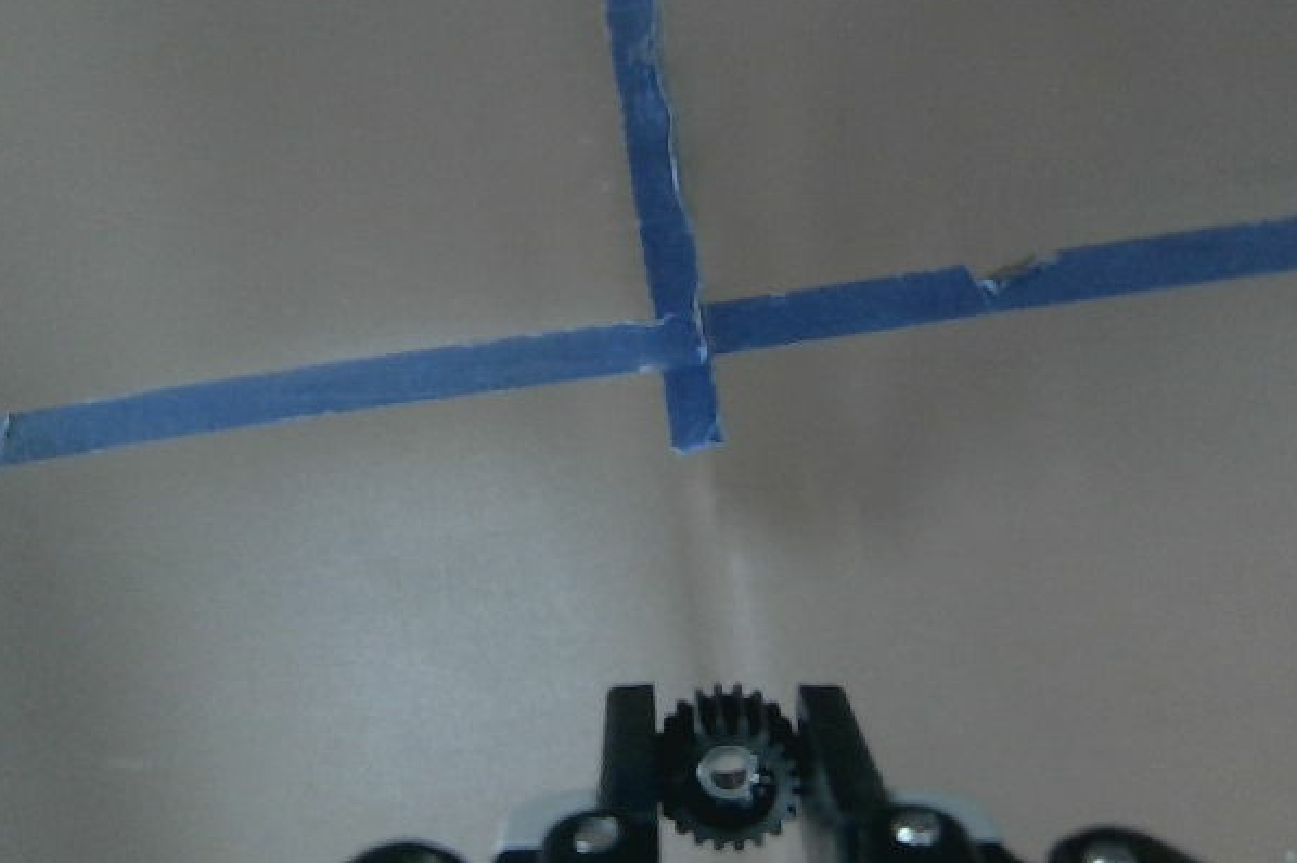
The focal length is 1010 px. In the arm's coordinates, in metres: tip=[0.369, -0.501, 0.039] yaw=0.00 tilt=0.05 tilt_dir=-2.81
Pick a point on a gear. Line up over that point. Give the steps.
Gear: pixel (729, 788)
Where the gripper would land: (725, 749)
Error right in the image ≈ 0.000 m
Error up in the image ≈ 0.002 m
Image right, in the arm's axes = (cos(yaw), sin(yaw)) = (cos(0.00), sin(0.00)) = (1.000, 0.000)
Image up, in the arm's axes = (-sin(yaw), cos(yaw)) = (0.000, 1.000)
Move = error right · image right + error up · image up = 0.000 · (1.000, 0.000) + 0.002 · (0.000, 1.000) = (0.000, 0.002) m
Goal = tip + move = (0.369, -0.501) + (0.000, 0.002) = (0.369, -0.499) m
Distance to move = √(0.000² + 0.002²) = 0.002 m
Lined up to begin with (within 0.02 m)? 0.002 < 0.02, so yes
